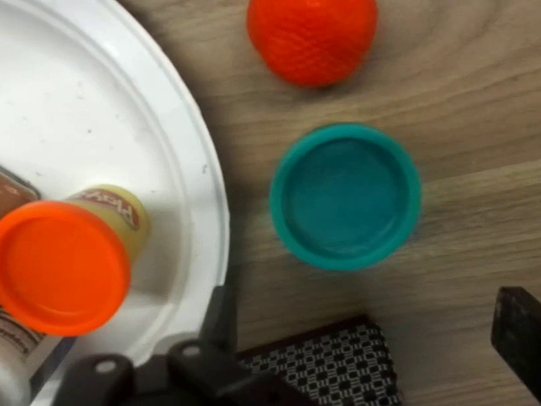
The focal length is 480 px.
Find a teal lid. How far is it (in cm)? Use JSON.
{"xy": [345, 185], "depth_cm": 16.6}
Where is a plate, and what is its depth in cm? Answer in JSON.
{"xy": [33, 79], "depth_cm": 20.0}
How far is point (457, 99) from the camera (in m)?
0.201
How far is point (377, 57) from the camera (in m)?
0.196
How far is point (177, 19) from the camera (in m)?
0.193
